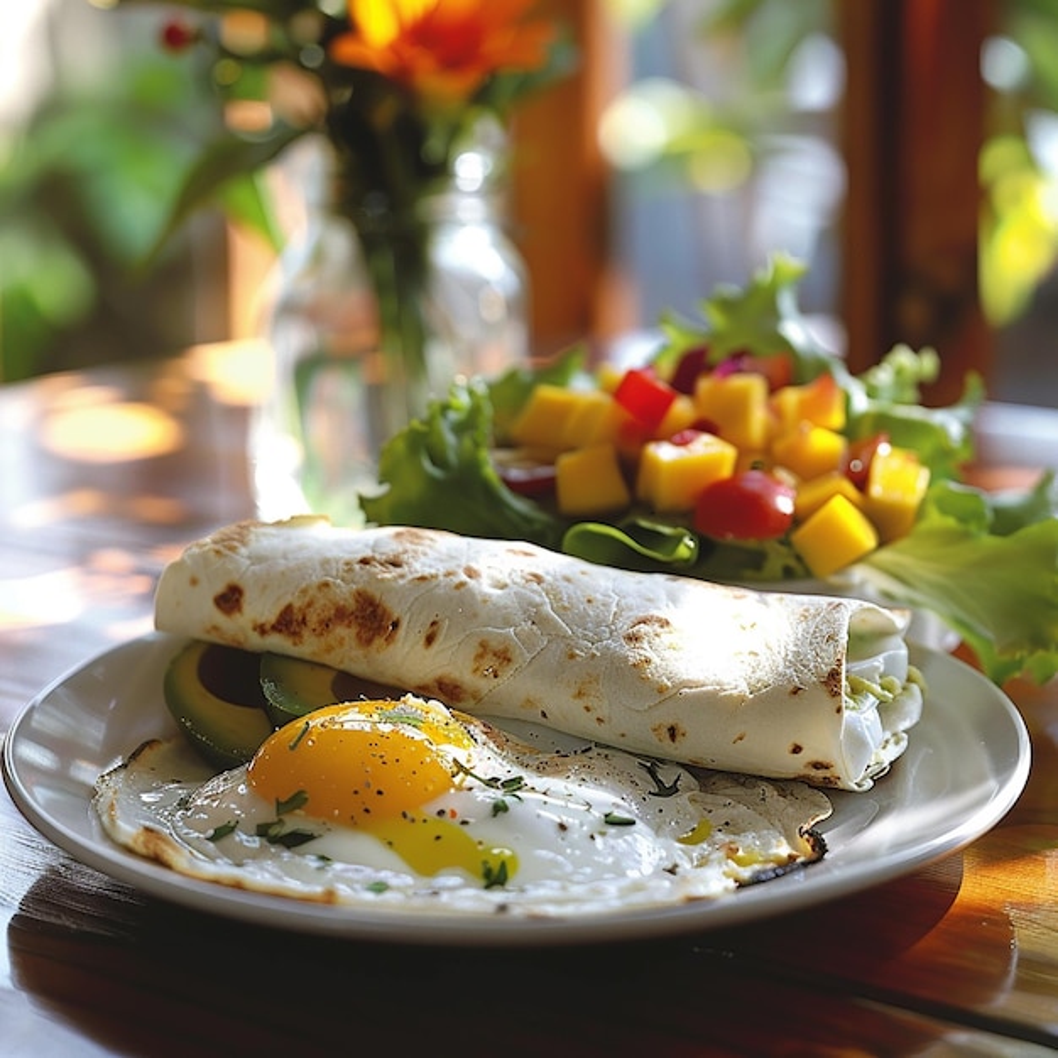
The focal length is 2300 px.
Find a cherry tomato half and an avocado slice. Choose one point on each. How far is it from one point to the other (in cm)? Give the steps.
Cherry tomato half: at (746, 507), depth ≈ 60.2 cm
Avocado slice: at (310, 687), depth ≈ 53.2 cm
Offset in the image plane ≈ 11.6 cm
Depth offset = 60.2 − 53.2 = 7.0 cm
Total distance = √(offset in the image plane² + depth offset²) = √(11.6² + 7.0²) = 13.5 cm
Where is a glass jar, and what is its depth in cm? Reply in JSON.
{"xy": [379, 335], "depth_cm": 77.1}
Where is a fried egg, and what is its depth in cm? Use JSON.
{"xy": [455, 817], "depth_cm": 46.8}
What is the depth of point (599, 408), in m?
0.652
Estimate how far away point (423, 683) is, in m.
0.527
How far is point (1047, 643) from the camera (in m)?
0.580
